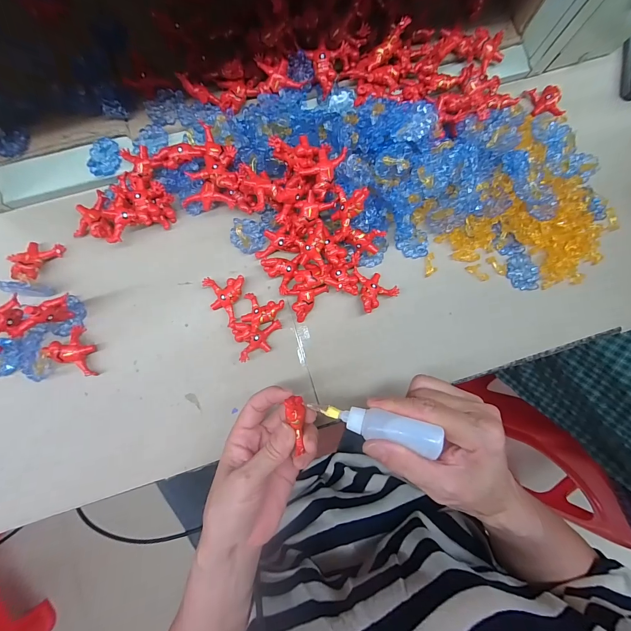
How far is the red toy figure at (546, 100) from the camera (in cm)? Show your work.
Edge pixels: (522, 97), (561, 97)
True size ≈ 4.2 cm
Size in the image = 561 − 522 = 39 px
Focal length ≈ 310 px
Depth = focal length × true size / size in the image = 310 × 4.2 / 39 = 33.4 cm
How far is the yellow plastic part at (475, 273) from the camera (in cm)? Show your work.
Edge pixels: (468, 265), (488, 279)
True size ≈ 2.5 cm
Size in the image = √((488 − 468)² + (279 − 265)²) = 24 px
Depth = focal length × true size / size in the image = 310 × 2.5 / 24 = 32.3 cm
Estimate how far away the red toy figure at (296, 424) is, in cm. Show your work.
Edge pixels: (294, 395), (297, 456)
True size ≈ 4.6 cm
Size in the image = √((297 − 294)² + (456 − 395)²) = 61 px
Depth = focal length × true size / size in the image = 310 × 4.6 / 61 = 23.4 cm
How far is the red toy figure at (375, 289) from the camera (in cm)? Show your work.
Edge pixels: (359, 291), (399, 291)
True size ≈ 3.9 cm
Size in the image = 399 − 359 = 40 px
Depth = focal length × true size / size in the image = 310 × 3.9 / 40 = 30.2 cm
